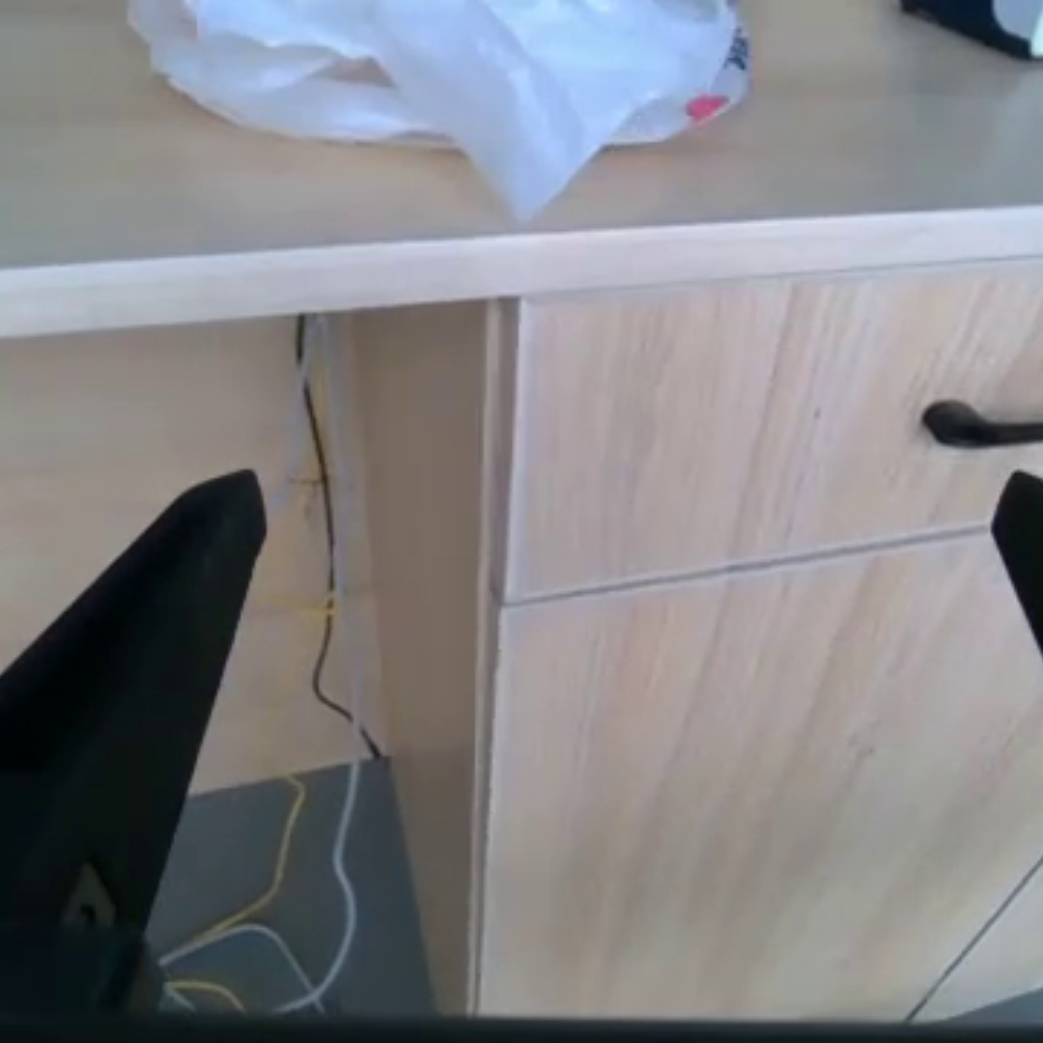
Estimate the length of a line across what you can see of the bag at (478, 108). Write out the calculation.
Actual size ≈ 16.4 cm
Endpoints: (210, 108), (725, 108)
Size in pixels = 725 - 210 = 515 px
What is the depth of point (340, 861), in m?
1.116
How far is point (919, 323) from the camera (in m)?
0.320
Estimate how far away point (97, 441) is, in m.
0.819
